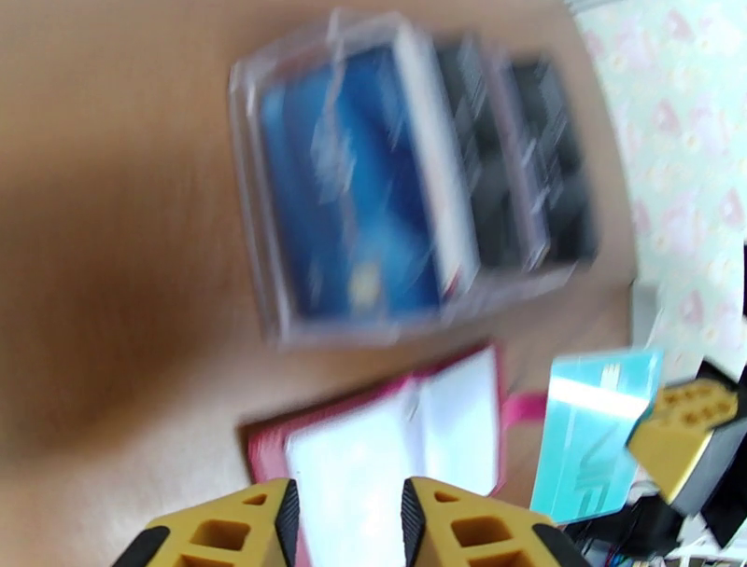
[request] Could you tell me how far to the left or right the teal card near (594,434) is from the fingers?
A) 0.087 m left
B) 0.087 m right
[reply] B) 0.087 m right
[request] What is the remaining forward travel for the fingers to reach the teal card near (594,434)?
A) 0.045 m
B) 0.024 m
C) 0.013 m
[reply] B) 0.024 m
